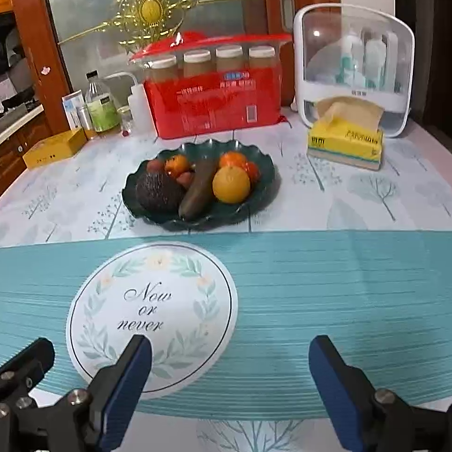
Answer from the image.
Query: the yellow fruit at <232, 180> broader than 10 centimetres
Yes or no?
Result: No.
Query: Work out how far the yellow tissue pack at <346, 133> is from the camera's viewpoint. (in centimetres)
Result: That's 42.7 centimetres.
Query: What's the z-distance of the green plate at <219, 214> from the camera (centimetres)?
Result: The depth is 37.9 centimetres.
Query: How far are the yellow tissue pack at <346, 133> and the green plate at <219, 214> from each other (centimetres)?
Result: I get 27.1 centimetres.
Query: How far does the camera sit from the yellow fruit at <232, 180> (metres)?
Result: That's 0.364 metres.
